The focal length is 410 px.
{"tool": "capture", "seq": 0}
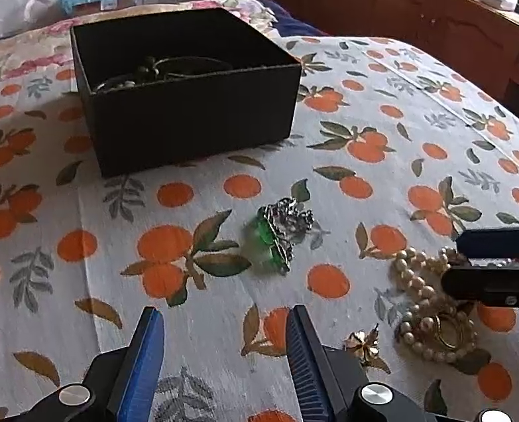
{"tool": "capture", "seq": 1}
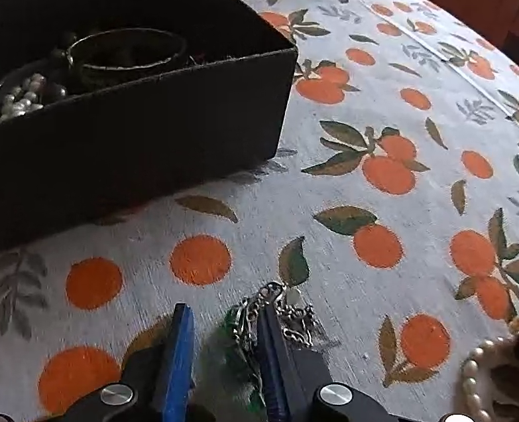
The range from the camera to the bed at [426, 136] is 0.209 metres.
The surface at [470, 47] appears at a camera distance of 0.304 metres.
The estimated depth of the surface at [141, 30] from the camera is 0.194 metres.
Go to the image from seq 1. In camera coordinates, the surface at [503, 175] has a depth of 0.201 metres.
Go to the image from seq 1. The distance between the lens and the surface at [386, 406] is 0.119 metres.
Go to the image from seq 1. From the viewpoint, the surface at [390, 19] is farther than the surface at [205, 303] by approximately 0.171 metres.
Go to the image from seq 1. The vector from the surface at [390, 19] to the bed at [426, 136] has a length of 0.155 metres.
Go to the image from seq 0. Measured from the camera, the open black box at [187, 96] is 0.213 metres away.
